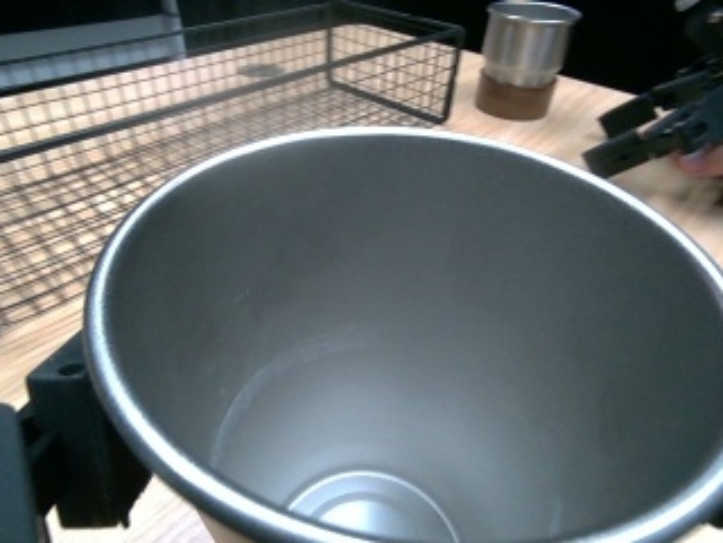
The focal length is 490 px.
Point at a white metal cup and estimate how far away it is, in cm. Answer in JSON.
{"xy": [532, 26], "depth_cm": 39.8}
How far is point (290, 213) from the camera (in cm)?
9.5
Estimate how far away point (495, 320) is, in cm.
10.3
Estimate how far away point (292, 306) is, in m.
0.11
